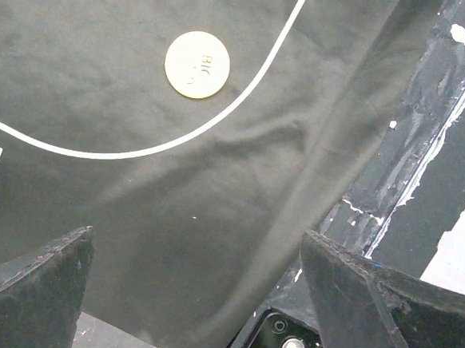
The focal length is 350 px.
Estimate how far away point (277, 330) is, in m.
0.306
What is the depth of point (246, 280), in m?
0.297
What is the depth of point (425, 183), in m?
0.294
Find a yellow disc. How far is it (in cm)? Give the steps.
Pixel: (196, 57)
Endpoints: (174, 41), (221, 88)
Size in the image = √((221 - 174)² + (88 - 41)²) = 66 px
Actual size ≈ 5.2 cm
Distance = focal length × actual size / size in the image = 350 × 5.2 / 66 = 27.6 cm
